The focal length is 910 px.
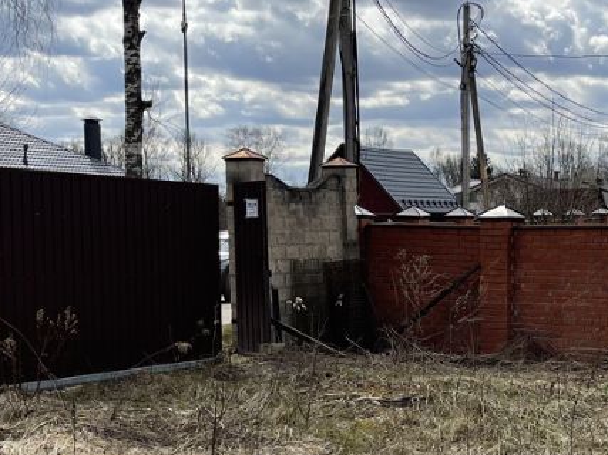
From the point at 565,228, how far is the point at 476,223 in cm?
107

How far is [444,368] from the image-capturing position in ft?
29.3

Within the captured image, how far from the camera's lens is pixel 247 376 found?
8.68 m

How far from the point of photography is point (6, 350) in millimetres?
7594

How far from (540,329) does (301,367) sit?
8.55 ft

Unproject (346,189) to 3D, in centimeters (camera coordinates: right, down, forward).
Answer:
(54, -44, 1077)

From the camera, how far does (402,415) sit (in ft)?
22.5

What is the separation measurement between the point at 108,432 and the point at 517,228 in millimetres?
4913

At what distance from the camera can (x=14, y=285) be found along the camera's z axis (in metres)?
7.96

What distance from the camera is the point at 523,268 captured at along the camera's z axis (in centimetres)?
960

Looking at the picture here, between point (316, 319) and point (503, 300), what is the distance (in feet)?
6.86

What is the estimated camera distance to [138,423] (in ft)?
22.6

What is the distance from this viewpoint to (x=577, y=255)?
9.20 m

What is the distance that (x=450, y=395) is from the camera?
7.38 metres

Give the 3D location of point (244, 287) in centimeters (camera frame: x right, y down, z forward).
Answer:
(-56, 63, 992)

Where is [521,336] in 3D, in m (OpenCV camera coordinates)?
(2.36, 1.18, 9.60)
